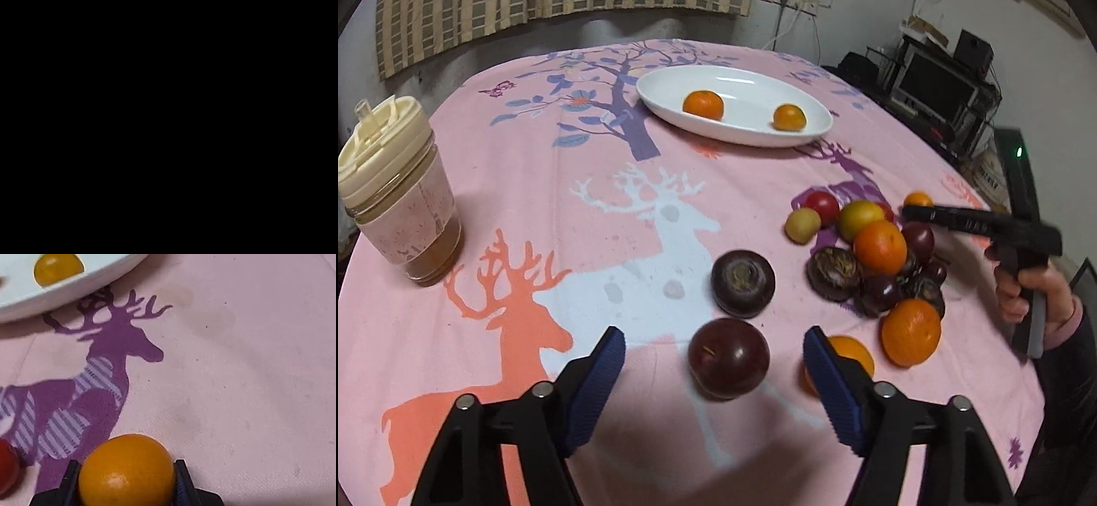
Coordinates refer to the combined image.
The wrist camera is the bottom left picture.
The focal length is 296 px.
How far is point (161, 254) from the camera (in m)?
0.25
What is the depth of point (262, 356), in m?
0.16
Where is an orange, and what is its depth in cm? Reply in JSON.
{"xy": [126, 482], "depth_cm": 9.6}
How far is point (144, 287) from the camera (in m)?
0.22
